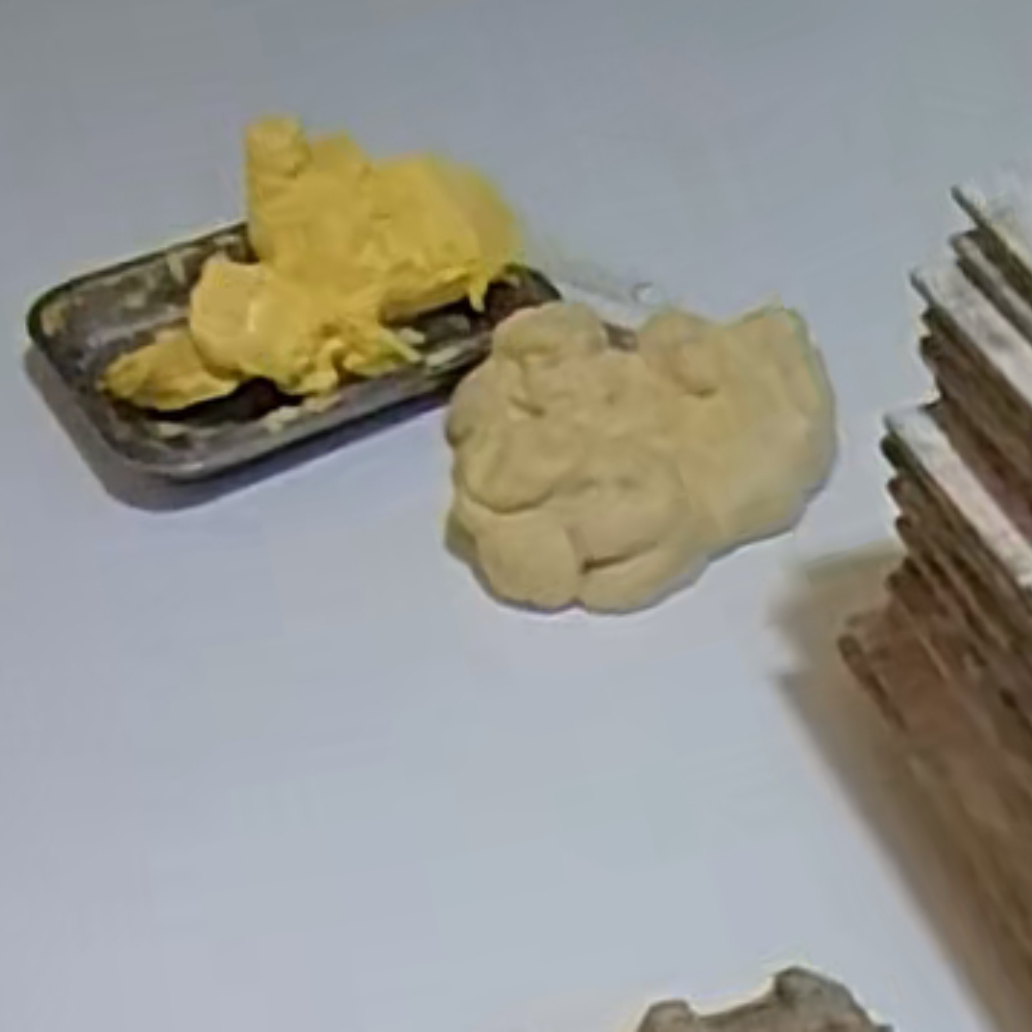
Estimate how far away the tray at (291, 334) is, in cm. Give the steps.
Edge pixels: (95, 472), (473, 168)
Physical span ≈ 26.6 cm
Span in pixels = sqrt((473 - 95)^2 + (472 - 168)^2) = 485 px
Focal length ≈ 1740 px
Distance from the camera = focal length * physical span / span in pixels = 1740 * 26.6 / 485 = 95.4 cm
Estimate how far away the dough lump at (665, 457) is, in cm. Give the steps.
Edge pixels: (448, 447), (837, 447)
Physical span ≈ 19.0 cm
Span in pixels = 837 - 448 = 389 px
Distance from the camera = focal length * physical span / span in pixels = 1740 * 19.0 / 389 = 85.0 cm
